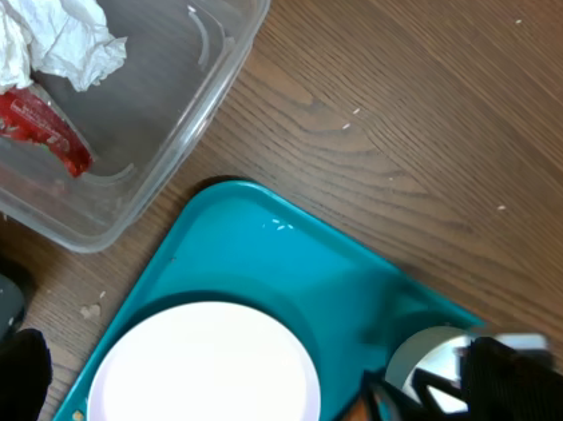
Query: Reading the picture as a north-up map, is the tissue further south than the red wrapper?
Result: no
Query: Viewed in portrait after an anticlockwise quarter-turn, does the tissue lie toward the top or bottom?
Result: bottom
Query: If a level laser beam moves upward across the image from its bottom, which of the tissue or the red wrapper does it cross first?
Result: the red wrapper
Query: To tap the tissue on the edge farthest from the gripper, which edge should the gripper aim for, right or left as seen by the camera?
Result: left
